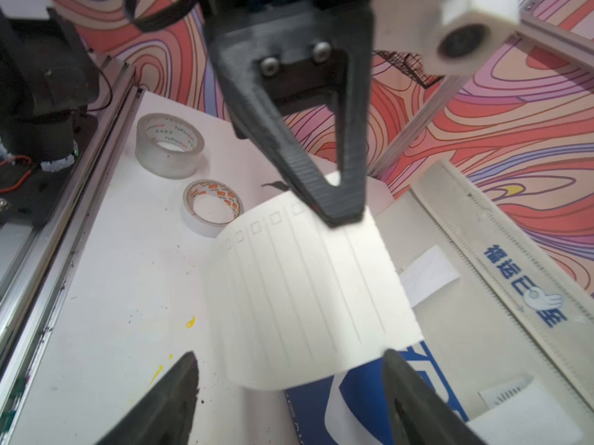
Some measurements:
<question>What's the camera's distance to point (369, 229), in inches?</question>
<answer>around 4.3 inches</answer>
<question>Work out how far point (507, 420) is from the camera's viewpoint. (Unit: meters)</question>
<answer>around 0.144 meters</answer>
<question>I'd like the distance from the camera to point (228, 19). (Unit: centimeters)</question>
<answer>around 10.1 centimeters</answer>
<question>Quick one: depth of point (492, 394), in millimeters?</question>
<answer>around 163 millimeters</answer>
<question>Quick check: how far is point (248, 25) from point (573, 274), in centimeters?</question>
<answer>around 66.3 centimeters</answer>
